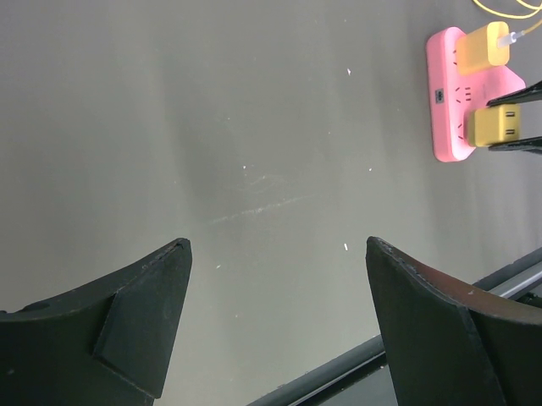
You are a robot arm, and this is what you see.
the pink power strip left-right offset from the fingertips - 7.9 inches to the right
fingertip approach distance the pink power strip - 10.0 inches
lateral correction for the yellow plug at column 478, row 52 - Right
